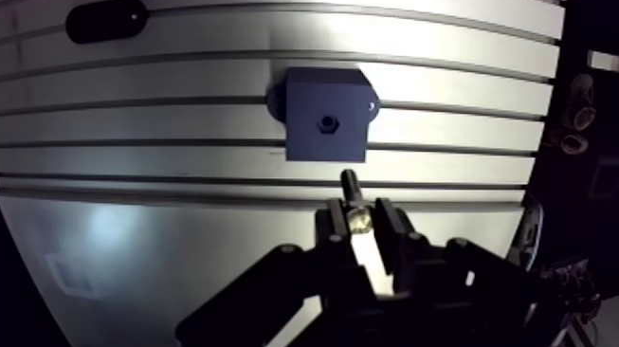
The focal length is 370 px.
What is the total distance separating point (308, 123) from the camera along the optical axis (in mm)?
320

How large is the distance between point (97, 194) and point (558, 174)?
1.902 metres

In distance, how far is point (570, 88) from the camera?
129.9 cm

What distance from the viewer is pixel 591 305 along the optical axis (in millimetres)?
1545

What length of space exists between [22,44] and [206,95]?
26.4 cm

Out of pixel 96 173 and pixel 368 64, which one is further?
pixel 96 173

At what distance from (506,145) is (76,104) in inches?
21.17

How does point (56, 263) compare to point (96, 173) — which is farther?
point (56, 263)

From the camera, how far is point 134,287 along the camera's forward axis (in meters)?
0.497

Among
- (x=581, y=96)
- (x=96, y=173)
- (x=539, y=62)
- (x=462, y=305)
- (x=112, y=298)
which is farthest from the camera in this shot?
(x=581, y=96)

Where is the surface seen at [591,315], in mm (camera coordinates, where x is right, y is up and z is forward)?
(1655, -814, 1530)

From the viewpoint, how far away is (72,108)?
0.377 m

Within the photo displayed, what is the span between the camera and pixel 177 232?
44.7 cm

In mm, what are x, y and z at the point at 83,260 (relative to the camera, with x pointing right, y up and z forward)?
(-347, -134, 471)

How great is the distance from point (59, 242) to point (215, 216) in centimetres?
27.4

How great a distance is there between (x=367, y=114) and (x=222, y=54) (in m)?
0.166

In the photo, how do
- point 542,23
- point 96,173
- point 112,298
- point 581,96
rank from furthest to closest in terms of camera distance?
point 581,96, point 112,298, point 96,173, point 542,23

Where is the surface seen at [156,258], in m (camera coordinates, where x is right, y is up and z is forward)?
(-0.213, -0.119, 0.469)

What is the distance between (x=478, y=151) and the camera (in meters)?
0.418

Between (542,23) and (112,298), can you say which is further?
(112,298)

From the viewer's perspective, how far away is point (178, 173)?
42.0cm

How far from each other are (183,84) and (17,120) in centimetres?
26.5

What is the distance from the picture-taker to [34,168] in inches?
16.15
